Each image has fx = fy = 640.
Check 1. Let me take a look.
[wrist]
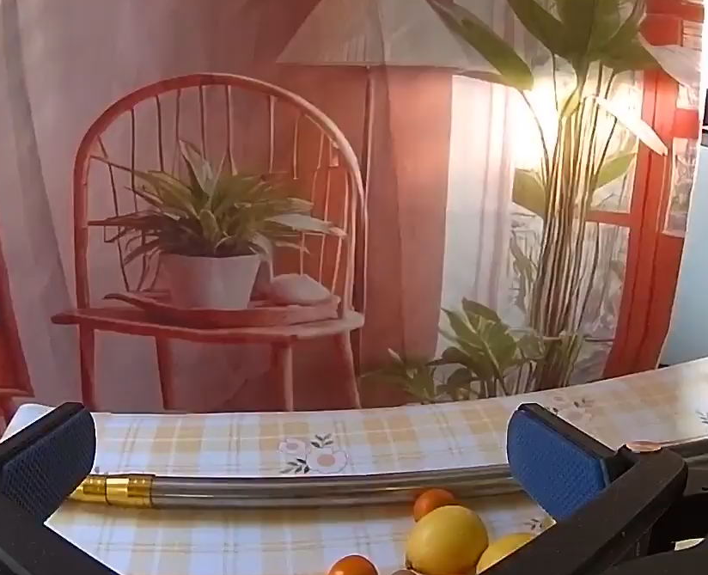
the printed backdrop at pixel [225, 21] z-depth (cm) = 75.0
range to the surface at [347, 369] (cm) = 97.2
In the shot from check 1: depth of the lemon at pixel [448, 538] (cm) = 44.2
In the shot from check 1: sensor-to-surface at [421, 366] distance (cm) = 98.3
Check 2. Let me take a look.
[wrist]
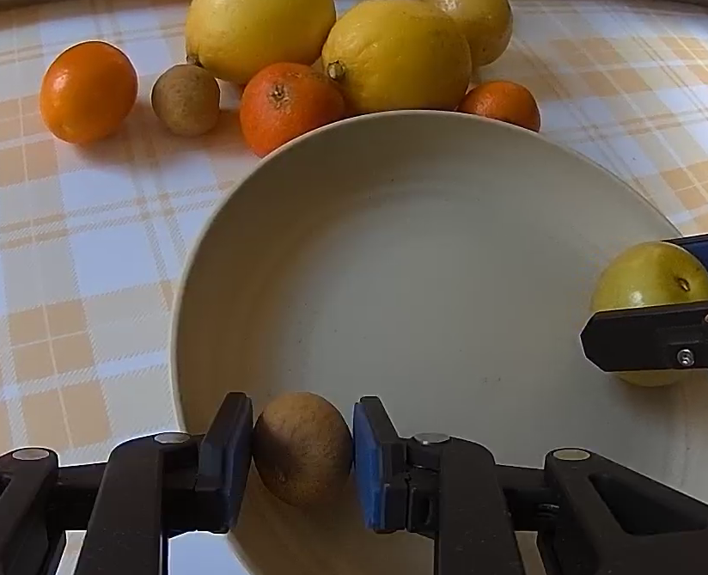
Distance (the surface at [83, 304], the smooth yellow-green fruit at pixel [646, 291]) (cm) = 17.9
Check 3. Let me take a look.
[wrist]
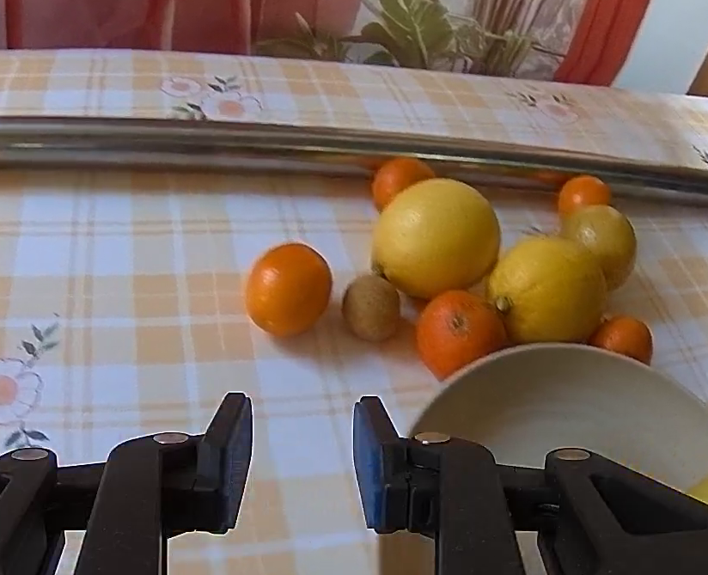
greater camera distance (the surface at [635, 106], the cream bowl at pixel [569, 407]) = surface at [635, 106]
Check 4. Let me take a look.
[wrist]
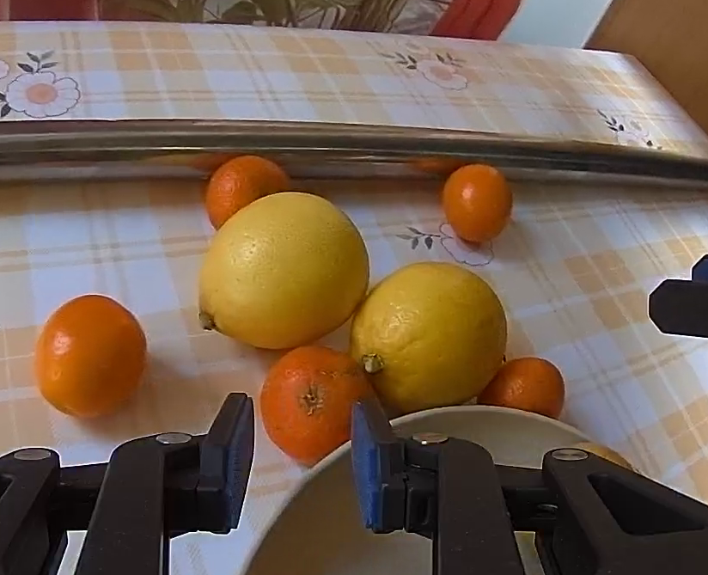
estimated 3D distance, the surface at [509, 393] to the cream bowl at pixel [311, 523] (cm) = 9.3
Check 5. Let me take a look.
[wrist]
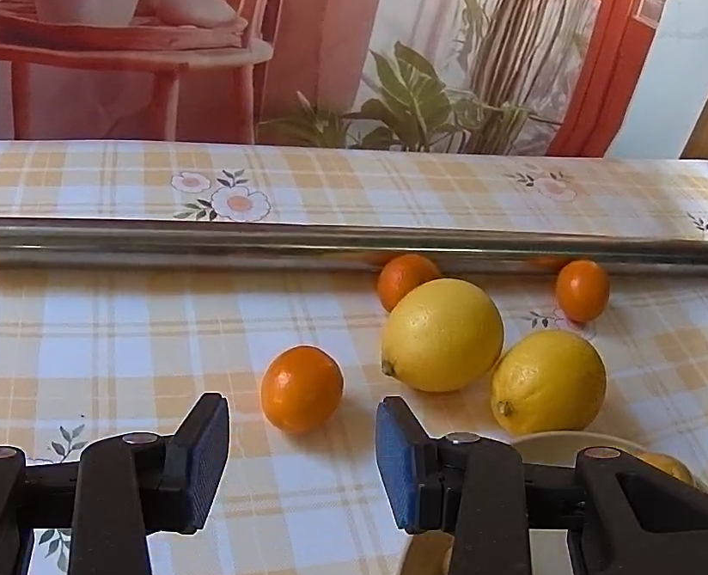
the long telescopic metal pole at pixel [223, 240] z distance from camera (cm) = 34.4
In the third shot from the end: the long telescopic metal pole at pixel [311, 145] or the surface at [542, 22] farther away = surface at [542, 22]
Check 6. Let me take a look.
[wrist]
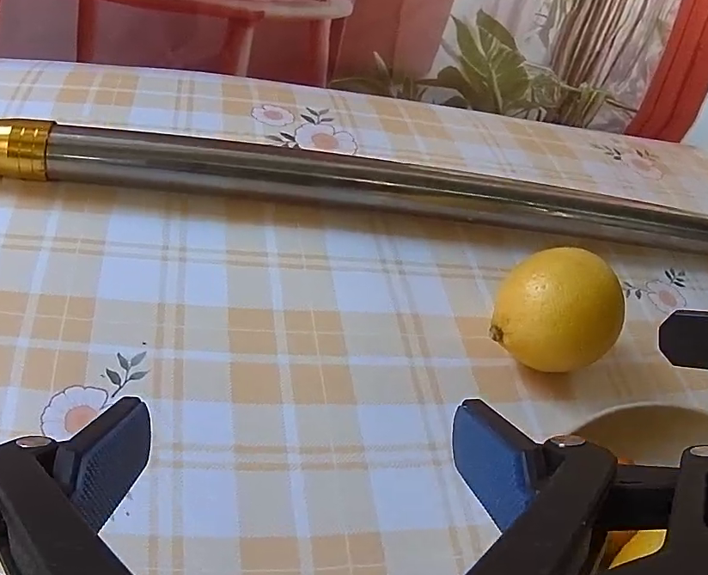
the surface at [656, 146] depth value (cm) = 52.5
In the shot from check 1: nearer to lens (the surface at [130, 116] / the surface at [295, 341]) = surface at [130, 116]
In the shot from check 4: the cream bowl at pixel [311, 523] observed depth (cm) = 18.7
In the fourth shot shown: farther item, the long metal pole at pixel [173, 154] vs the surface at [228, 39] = surface at [228, 39]
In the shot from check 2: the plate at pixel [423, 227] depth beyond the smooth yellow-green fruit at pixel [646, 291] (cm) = 4.0
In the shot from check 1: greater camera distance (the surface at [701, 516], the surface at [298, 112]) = surface at [298, 112]
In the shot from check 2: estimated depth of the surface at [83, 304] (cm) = 19.2
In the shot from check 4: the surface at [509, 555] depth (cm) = 7.2
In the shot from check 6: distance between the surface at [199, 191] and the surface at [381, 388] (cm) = 13.5
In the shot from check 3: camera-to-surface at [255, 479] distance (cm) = 23.2
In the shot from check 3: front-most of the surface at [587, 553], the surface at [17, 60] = surface at [587, 553]
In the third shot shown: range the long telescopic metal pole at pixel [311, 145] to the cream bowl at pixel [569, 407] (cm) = 18.7
